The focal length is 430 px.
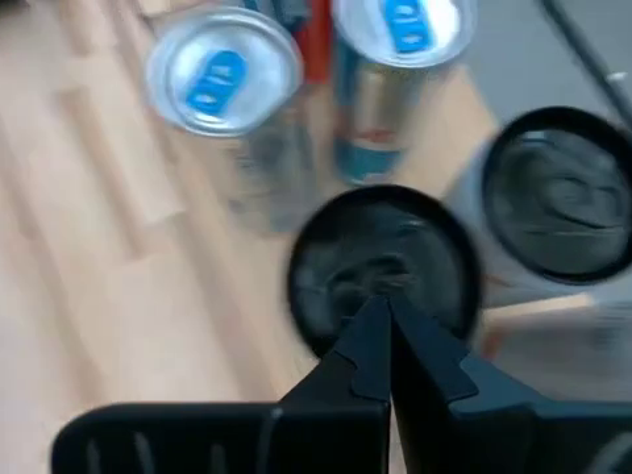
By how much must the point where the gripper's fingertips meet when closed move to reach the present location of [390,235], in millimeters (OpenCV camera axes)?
(2, -20, 12)

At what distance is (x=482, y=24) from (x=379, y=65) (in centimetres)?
158.4

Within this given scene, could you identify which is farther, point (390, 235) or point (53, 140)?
point (53, 140)

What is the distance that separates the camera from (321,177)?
0.286 meters

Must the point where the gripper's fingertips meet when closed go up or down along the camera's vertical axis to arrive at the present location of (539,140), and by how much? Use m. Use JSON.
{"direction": "up", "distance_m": 0.049}

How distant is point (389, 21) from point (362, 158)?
0.282 feet

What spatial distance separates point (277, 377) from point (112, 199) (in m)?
0.238

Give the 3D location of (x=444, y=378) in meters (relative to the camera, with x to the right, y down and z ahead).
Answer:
(0.020, 0.022, 0.064)

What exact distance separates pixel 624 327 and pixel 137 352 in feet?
1.277

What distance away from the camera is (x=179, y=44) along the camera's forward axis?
155 mm

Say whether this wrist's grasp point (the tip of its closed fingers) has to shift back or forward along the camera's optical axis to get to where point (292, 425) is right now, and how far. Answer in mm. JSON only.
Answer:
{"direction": "back", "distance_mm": 72}

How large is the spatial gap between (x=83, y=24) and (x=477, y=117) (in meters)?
0.438

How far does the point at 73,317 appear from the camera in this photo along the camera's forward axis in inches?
16.27

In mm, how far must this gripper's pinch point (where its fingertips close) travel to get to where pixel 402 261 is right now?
17

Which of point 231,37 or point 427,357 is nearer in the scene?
point 427,357

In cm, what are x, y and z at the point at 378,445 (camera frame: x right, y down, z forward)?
(0.5, 1.8, 3.6)

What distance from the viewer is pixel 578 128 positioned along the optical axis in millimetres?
126

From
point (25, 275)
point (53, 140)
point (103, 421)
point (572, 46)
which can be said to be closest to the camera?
point (103, 421)

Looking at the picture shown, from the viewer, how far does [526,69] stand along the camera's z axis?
1.419 m

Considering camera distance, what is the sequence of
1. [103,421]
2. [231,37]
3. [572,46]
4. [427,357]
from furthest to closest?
[572,46] → [231,37] → [427,357] → [103,421]

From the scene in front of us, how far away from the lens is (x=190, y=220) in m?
0.433

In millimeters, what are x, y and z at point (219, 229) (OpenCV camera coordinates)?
(-94, -7, 431)

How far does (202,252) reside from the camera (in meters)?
0.426

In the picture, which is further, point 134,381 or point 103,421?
point 134,381

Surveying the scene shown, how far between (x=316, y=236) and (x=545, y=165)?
72 mm

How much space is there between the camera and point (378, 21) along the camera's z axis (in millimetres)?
159

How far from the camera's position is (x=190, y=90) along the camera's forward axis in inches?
5.97
